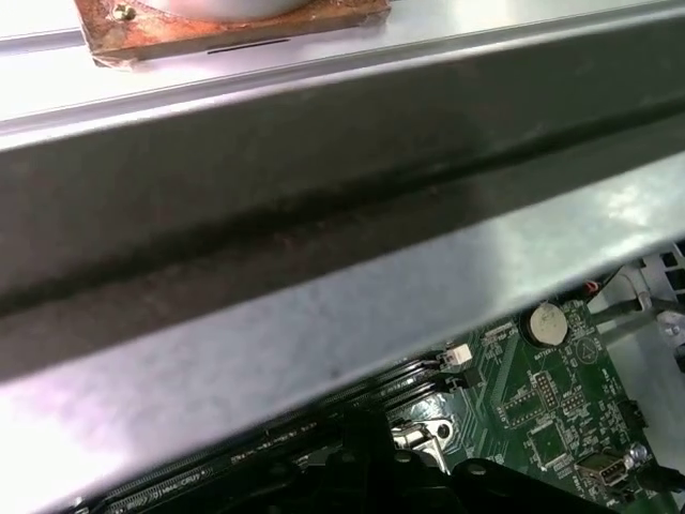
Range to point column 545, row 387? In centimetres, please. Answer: 19.3 cm.
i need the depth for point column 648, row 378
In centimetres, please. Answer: 22.4 cm.
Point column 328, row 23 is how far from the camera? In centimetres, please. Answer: 22.9 cm.
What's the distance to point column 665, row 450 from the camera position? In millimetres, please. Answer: 216 mm.
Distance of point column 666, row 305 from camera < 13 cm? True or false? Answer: False.
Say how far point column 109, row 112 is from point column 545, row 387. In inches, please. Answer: 9.4 in.
